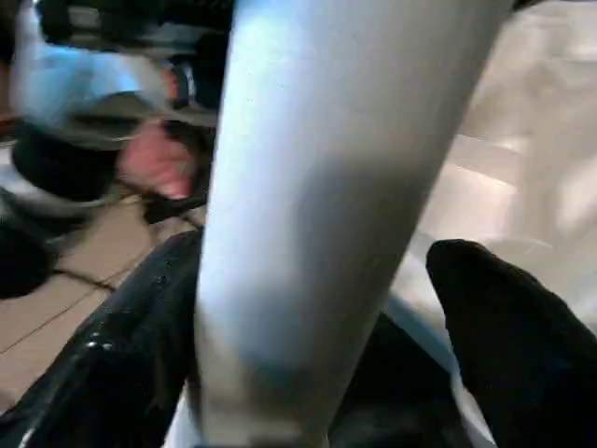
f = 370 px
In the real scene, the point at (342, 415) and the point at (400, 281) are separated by ninety-three millimetres, point to point.
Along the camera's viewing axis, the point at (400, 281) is two hundred forty-eight millimetres out.
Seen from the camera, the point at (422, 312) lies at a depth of two hundred twenty-two millimetres.
